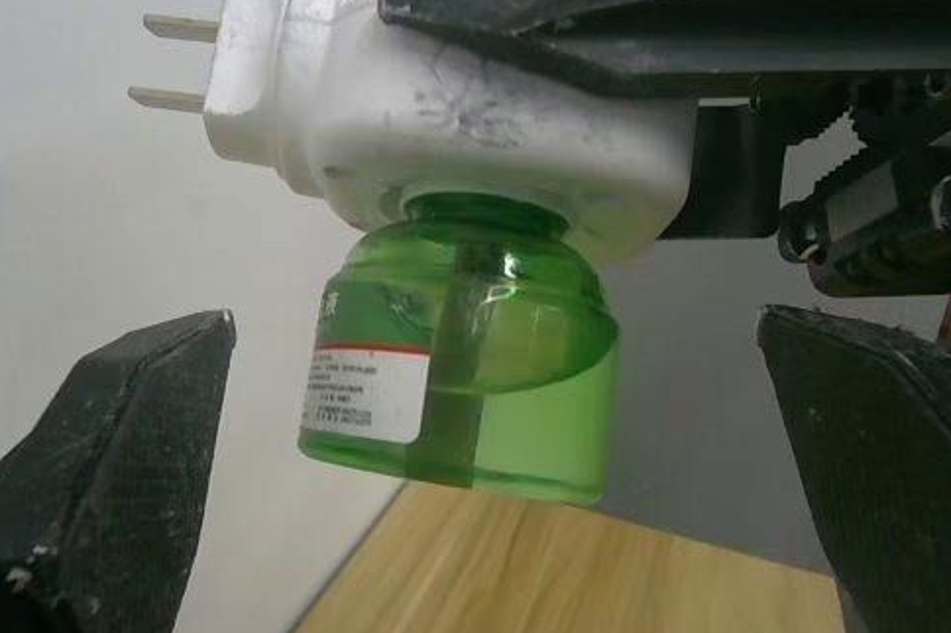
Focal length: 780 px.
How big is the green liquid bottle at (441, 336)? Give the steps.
True size ≈ 4.0 cm
Opposite edges: (318, 317), (617, 364)
Apparent size = √((617 − 318)² + (364 − 317)²) = 303 px
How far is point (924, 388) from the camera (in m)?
0.07
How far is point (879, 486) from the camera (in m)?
0.07
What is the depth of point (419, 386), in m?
0.09
